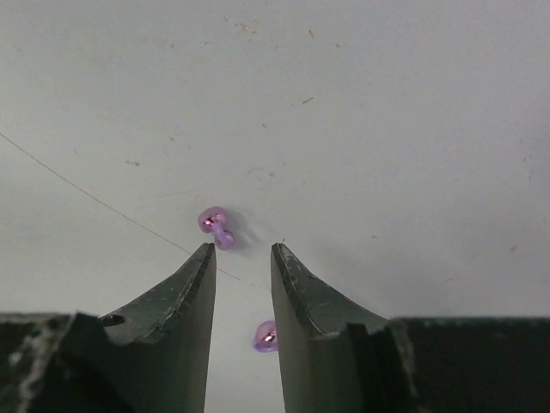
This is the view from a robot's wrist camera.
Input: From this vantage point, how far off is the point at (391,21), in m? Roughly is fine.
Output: Approx. 0.23 m.
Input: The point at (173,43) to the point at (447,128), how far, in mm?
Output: Approx. 187 mm.
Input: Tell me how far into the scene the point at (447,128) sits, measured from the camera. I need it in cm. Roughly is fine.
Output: Approx. 26 cm.
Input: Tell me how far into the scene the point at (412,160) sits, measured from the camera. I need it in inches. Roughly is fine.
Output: Approx. 10 in.
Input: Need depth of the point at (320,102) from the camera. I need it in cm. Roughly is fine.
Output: Approx. 23 cm.
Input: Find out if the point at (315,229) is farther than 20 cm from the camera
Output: Yes.
